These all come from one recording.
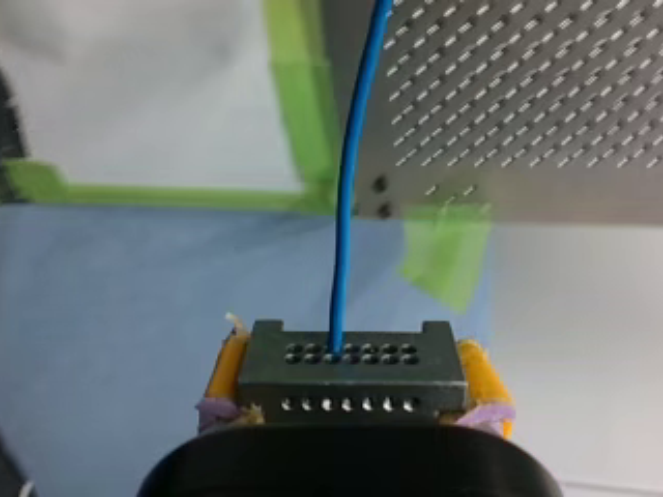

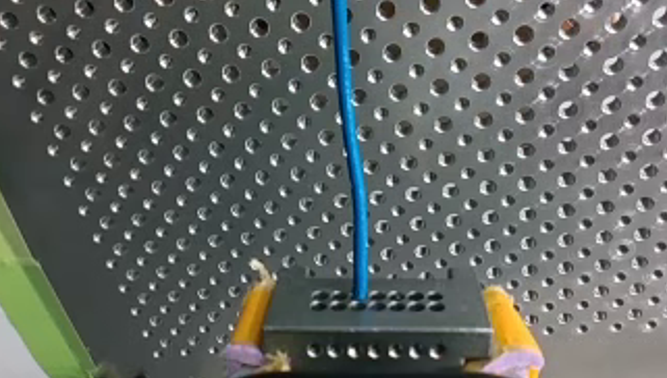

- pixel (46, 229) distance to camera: 383 mm
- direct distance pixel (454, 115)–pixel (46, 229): 249 mm
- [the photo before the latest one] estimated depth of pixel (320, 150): 501 mm
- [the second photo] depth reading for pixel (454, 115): 310 mm
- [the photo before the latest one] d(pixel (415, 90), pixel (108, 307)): 456 mm
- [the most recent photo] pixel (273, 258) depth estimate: 375 mm
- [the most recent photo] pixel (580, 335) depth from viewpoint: 380 mm
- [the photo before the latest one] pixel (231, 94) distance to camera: 480 mm
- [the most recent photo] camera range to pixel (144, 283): 398 mm
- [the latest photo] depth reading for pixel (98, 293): 409 mm
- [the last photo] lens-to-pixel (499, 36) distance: 286 mm
